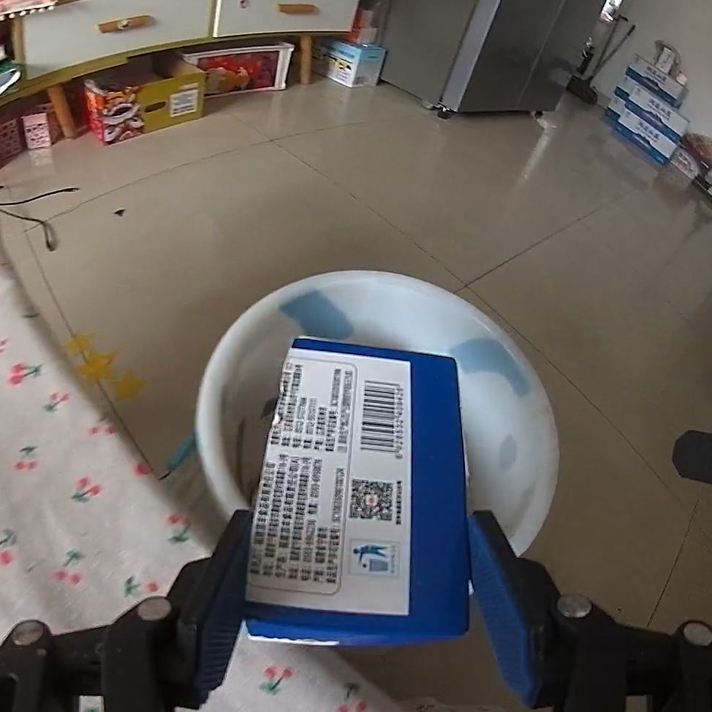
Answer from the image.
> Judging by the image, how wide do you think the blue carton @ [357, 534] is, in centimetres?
~5.4 centimetres
